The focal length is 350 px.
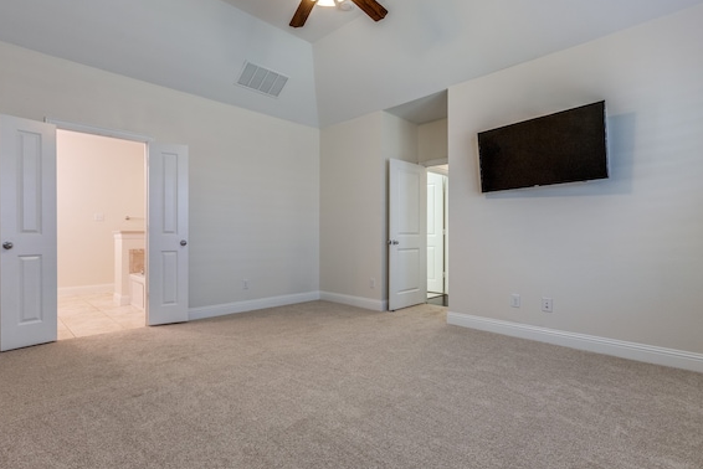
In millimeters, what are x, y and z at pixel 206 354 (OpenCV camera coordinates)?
(-1213, 1002, 2886)

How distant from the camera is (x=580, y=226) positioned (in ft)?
10.4

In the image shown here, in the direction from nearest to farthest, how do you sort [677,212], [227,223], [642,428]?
[642,428], [677,212], [227,223]

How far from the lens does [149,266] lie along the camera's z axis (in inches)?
148

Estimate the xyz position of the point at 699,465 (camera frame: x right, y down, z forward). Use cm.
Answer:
(150, 100, 156)

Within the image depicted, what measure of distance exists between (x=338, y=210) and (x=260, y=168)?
1.28 metres

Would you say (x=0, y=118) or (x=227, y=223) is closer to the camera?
(x=0, y=118)

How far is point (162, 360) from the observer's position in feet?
8.95

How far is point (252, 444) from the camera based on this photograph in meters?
1.63

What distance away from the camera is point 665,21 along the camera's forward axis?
2.78 meters

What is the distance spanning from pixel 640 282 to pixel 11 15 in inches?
221

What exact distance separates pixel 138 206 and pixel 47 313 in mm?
3796

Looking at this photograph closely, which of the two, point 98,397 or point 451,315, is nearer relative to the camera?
point 98,397

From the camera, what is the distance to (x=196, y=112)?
4.17m

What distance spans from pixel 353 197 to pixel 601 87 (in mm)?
2972

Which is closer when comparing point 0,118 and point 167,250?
point 0,118

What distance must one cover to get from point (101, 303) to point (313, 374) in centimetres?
434

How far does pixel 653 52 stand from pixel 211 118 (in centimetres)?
436

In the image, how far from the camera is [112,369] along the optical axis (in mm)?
2541

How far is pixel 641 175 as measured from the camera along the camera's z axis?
2884 mm

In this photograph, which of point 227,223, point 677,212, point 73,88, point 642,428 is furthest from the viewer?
point 227,223

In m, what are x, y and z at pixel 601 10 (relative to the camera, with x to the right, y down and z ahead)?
(1.99, -1.79, 2.86)

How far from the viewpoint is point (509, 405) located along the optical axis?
2079 millimetres
